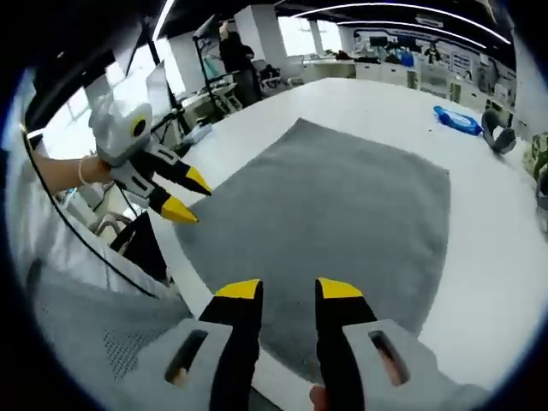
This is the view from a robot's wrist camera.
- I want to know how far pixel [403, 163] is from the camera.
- About 26.2 cm.
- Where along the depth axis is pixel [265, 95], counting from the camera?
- It's roughly 225.0 cm from the lens.
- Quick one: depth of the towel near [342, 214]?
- I'd estimate 21.8 cm.
